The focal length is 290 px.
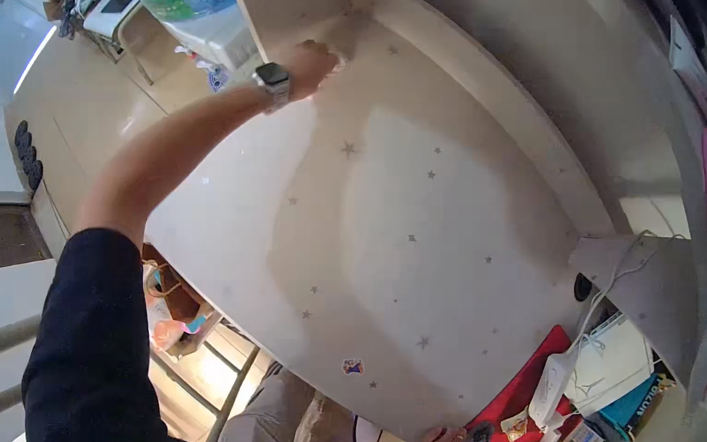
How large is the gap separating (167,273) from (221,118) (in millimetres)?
325

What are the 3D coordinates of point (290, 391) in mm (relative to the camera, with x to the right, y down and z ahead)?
(-187, 516, 740)

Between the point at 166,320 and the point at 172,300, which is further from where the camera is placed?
the point at 166,320

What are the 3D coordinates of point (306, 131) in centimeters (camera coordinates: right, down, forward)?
(-7.2, -14.2, 42.9)

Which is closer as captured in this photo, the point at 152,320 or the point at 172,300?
the point at 172,300

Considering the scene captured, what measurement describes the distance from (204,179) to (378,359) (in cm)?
41.8

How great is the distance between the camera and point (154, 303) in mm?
553

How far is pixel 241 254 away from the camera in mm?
426

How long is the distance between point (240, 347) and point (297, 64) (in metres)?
1.221

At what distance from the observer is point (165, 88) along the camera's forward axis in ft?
4.434

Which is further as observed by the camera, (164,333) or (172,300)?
(164,333)

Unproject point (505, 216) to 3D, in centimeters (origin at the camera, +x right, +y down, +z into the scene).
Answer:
(27.3, -1.2, 45.8)

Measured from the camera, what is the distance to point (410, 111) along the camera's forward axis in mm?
441

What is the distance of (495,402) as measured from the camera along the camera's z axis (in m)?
0.467

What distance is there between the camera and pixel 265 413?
559 mm

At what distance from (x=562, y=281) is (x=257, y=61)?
2.403 ft

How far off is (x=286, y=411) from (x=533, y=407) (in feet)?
2.095

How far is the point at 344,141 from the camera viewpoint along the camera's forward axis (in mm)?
434

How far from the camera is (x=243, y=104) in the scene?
272 mm

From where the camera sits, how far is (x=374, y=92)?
0.435 metres

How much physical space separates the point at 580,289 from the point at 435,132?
1.508 feet
